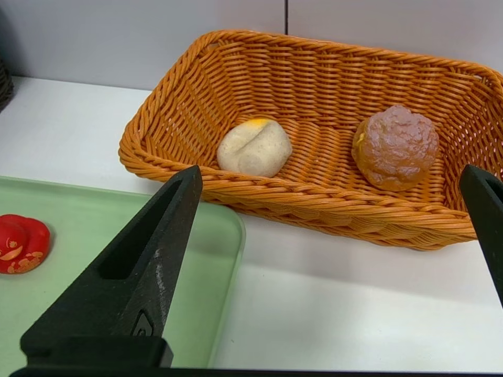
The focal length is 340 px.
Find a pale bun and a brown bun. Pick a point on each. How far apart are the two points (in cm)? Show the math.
Pale bun: at (255, 146), depth ≈ 29.3 cm
Brown bun: at (395, 145), depth ≈ 28.2 cm
Gap in the image plane ≈ 11.7 cm
Depth gap = 29.3 - 28.2 = 1.1 cm
Total distance = √(gap in the image plane² + depth gap²) = √(11.7² + 1.1²) = 11.8 cm
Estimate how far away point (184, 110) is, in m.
0.301
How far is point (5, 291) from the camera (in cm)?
26.1
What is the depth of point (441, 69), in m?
0.320
